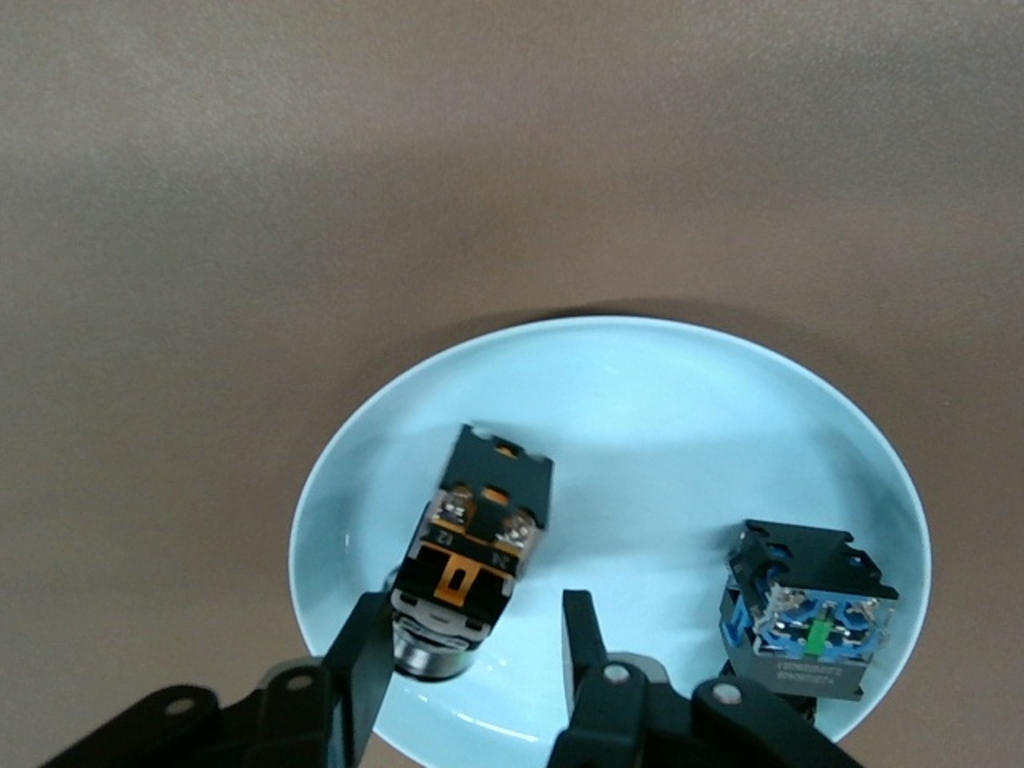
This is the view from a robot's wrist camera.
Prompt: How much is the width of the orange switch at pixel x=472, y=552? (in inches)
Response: 1.1 in

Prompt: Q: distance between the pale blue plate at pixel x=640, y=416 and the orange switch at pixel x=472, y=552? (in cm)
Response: 5.8 cm

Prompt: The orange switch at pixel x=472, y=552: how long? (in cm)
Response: 6.8 cm

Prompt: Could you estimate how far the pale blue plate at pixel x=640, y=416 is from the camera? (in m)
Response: 0.171 m

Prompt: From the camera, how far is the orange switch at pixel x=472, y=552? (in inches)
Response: 6.2 in

